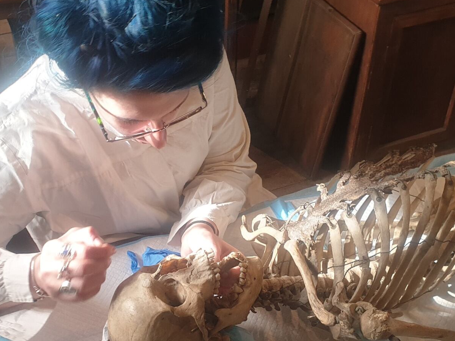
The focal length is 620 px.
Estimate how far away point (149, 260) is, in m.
1.330
